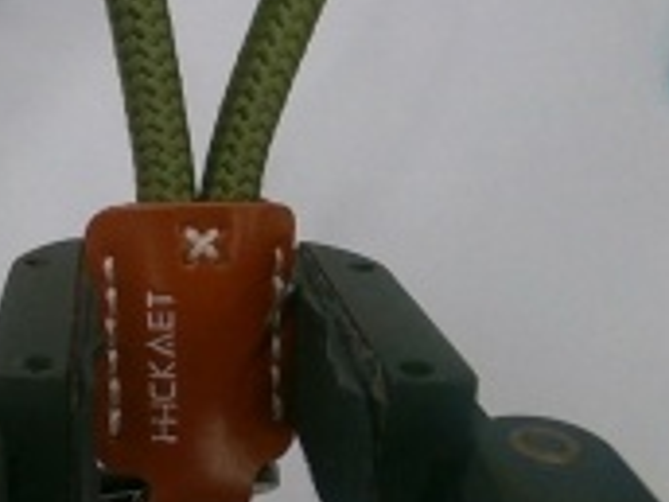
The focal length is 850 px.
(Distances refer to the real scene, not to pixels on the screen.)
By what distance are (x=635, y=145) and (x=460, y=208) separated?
0.205 ft

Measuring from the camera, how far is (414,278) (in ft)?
0.88

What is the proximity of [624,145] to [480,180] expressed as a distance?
50mm

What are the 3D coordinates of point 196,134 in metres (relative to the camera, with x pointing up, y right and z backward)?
(0.035, -0.042, -0.255)

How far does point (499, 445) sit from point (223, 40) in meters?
0.21

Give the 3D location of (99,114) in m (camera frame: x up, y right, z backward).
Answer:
(0.041, -0.070, -0.247)

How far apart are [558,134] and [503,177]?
0.077 feet

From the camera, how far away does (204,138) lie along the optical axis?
256 mm

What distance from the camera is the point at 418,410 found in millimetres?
78

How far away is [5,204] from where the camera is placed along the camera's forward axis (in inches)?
9.18

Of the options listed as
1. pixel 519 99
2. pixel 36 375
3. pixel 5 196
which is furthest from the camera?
pixel 519 99

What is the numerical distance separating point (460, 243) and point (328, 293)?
0.18m

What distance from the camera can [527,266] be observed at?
27.9 cm

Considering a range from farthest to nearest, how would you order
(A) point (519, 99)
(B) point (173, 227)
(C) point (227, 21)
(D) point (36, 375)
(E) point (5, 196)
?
1. (A) point (519, 99)
2. (C) point (227, 21)
3. (E) point (5, 196)
4. (B) point (173, 227)
5. (D) point (36, 375)

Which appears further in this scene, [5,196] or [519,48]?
[519,48]

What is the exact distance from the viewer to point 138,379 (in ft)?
0.30

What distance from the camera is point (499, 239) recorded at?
0.911 ft

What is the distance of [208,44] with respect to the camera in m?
0.26

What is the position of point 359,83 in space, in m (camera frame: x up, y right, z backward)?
(0.051, 0.006, -0.274)

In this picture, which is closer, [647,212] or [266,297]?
[266,297]

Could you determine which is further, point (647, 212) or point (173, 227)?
point (647, 212)

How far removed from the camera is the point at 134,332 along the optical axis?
0.304ft
